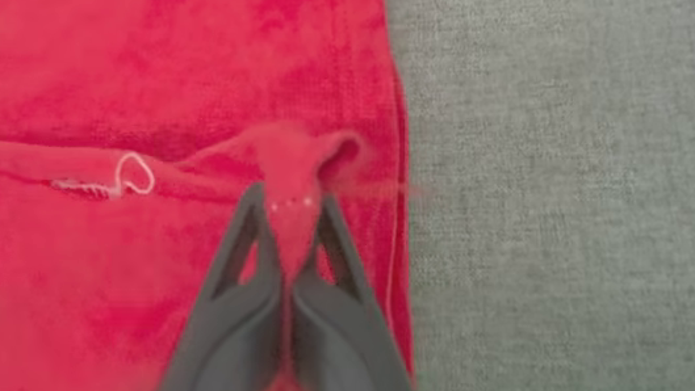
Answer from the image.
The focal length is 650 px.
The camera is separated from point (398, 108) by 20.1 centimeters.
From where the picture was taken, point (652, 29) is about 20.4 centimeters away.
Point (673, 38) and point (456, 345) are 11.3 centimeters apart.
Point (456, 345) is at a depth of 18.2 centimeters.
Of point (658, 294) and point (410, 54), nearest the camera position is point (658, 294).
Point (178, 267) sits 17.5 centimeters from the camera.
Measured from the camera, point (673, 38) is 20.2 centimeters away.
